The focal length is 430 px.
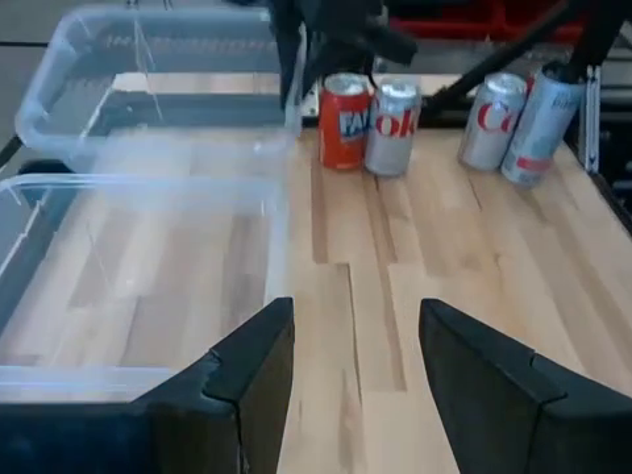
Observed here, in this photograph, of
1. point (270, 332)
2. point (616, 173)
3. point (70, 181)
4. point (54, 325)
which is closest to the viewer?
point (270, 332)

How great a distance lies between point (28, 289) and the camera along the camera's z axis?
0.468 meters

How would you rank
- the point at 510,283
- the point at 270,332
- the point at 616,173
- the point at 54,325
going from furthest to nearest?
the point at 616,173
the point at 510,283
the point at 54,325
the point at 270,332

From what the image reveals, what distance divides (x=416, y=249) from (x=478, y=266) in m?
0.074

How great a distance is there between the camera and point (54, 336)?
43.0cm

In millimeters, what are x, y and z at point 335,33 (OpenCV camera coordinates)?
(16, -168, 353)

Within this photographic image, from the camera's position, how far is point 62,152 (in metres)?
0.410

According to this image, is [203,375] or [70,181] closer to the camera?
[203,375]

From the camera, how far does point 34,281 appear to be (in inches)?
18.70

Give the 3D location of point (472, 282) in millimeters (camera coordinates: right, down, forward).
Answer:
(178, 52, 484)

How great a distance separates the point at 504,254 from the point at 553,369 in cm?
48.4

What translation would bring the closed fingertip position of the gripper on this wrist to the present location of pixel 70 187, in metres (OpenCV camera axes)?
(-0.224, -0.063, 0.260)

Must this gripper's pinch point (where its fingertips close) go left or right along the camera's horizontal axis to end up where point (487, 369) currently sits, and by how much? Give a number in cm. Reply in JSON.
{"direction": "right", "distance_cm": 1.8}

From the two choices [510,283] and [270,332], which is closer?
[270,332]

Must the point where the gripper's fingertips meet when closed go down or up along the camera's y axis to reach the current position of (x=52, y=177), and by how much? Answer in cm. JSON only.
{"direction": "up", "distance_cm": 7.2}

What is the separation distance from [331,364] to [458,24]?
2.494 m

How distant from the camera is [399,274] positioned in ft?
1.608

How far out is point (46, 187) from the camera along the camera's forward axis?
36.9cm

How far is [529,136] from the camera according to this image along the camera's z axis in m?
0.551

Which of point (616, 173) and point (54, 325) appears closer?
point (54, 325)

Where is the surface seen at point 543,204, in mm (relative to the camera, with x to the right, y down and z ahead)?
(309, -44, 574)

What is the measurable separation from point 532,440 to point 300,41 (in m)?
0.382

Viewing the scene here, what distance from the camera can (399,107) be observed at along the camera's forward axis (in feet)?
1.745

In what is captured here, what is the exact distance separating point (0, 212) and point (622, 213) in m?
0.708

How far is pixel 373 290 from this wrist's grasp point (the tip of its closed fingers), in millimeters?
372

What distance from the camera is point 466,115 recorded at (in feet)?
2.265

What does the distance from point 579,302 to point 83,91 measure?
1.999 ft
